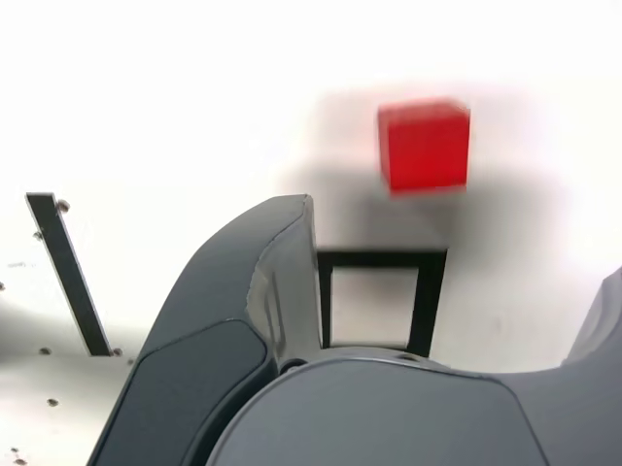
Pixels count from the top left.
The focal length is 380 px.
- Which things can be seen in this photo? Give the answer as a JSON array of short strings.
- ["red cube", "black square outline", "black strip", "grey gripper", "white surface", "small dark spots"]
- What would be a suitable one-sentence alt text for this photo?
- A grey gripper reaches over a white surface with a red cube, a black square outline and a separate black strip.
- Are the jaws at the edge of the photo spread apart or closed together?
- The jaws are spread apart.
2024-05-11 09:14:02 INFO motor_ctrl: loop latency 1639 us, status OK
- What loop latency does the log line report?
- 1639 us
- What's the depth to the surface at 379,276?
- 273 mm.
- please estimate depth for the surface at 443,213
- 248 mm.
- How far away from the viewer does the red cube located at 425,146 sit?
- 192 mm.
